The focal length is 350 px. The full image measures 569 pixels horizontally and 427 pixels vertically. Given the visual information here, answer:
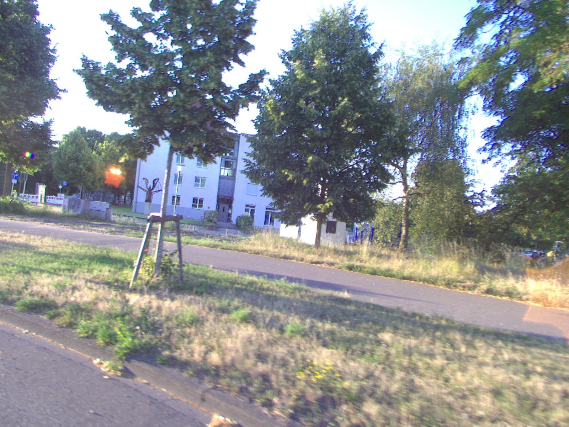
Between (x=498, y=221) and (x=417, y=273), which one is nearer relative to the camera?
(x=417, y=273)

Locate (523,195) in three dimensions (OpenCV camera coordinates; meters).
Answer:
(12.61, -0.91, 18.99)

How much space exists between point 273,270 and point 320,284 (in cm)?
171

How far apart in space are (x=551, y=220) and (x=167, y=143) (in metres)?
22.8

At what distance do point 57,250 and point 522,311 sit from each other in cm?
1112

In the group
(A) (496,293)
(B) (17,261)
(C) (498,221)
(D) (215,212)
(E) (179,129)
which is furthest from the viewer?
(D) (215,212)

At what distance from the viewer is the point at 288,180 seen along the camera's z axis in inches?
486

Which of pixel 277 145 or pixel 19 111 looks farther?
pixel 277 145

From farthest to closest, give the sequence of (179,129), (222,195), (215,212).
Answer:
(222,195)
(215,212)
(179,129)

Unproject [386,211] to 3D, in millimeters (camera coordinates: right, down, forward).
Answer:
(4914, -97, 17221)

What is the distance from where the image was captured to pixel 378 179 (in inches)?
523

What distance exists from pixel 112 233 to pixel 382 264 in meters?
11.6

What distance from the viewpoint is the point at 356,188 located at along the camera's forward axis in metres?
13.3

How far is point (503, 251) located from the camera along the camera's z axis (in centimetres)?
1838

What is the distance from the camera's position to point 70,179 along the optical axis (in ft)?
177

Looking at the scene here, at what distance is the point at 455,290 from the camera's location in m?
9.72

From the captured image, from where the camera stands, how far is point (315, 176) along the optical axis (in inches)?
489

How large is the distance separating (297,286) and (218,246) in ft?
22.5

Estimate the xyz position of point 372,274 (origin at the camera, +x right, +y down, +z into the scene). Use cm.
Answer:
(273, 181, 1092)

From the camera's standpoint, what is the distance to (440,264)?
12.1 m

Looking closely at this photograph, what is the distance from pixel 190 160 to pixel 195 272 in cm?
270

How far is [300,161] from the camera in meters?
14.2
